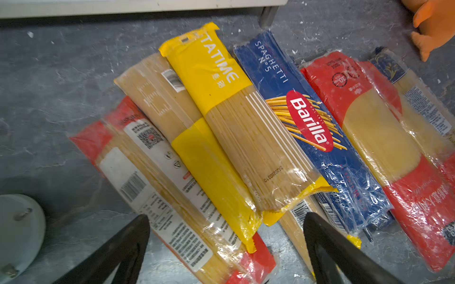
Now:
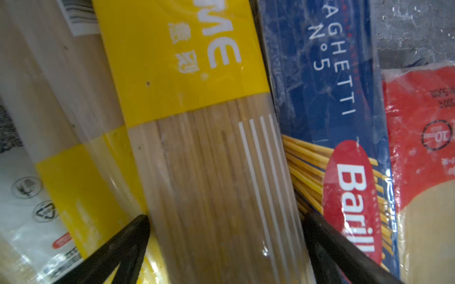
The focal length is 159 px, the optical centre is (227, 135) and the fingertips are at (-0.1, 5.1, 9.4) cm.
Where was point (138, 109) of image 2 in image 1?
[208, 105]
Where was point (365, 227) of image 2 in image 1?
[315, 122]
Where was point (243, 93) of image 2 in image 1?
[243, 87]
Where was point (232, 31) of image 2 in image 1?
[232, 70]
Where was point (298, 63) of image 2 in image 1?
[259, 71]
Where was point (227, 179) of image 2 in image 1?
[247, 116]
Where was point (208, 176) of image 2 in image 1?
[240, 118]
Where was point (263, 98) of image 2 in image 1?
[251, 86]
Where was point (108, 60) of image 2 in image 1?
[190, 97]
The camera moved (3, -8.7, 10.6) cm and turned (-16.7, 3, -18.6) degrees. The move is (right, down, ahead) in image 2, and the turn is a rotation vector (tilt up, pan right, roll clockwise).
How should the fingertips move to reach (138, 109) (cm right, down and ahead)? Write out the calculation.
Match in image 1: (208, 105)
Lens distortion: small
With the camera's turn undone = (208, 105) rotated by (16.7, -3, 18.6) degrees = (217, 46)
Disparity in x = 217 - 138 = 79 px
Pixels from centre = 217 - 227 = -10 px
Depth = (focal length * move right - pixels from centre * move ahead) / disparity = (159 * 3 - (-10) * 10.6) / 79 = (477 - (-106)) / 79 = 583 / 79 = 7.4 cm
Right of the camera = (x - centre x) * depth / focal length = (138 - 227) * 7.4 / 159 = -4.1 cm
Down from the camera = (y - centre y) * depth / focal length = (109 - 135) * 7.4 / 159 = -1.2 cm
Offset = (right, down, depth) - fingertips = (-4.1, -1.2, 7.4) - (-0.1, 5.1, 9.4) = (-4.0, -6.3, -2.0) cm
Between the fingers? no
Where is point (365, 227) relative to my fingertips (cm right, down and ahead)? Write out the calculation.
Match in image 1: (315, 122)
Lens distortion: small
With the camera's turn undone = (315, 122) rotated by (16.7, -3, 18.6) degrees = (315, 104)
Disparity in y = 104 - 227 = -123 px
Pixels from centre = 104 - 135 = -31 px
Depth = (focal length * move down - pixels from centre * move ahead) / disparity = (159 * (-8.7) - (-31) * 10.6) / (-123) = (-1383.3 - (-328.6)) / (-123) = -1054.7 / (-123) = 8.6 cm
Right of the camera ≈ 7.5 cm
Down from the camera ≈ 4.7 cm
Offset = (right, down, depth) - fingertips = (7.5, 4.7, 8.6) - (-0.1, 5.1, 9.4) = (7.6, -0.4, -0.8) cm
Between the fingers? no
